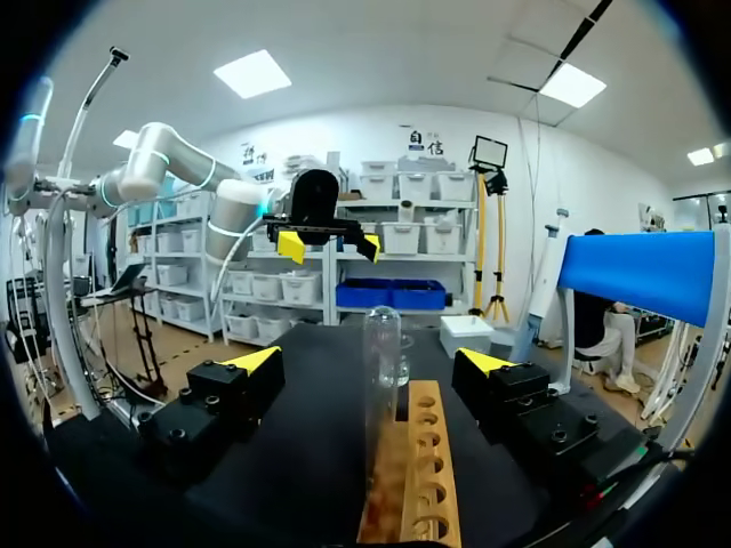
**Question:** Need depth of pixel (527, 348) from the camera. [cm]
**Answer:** 25.8 centimetres

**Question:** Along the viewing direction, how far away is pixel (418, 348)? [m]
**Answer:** 0.559 metres

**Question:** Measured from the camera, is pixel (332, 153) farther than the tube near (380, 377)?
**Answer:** Yes

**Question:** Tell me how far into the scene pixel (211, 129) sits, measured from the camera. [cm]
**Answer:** 239.8 centimetres

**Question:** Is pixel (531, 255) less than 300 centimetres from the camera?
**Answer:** Yes

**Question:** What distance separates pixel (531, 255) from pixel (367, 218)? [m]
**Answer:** 1.781 metres

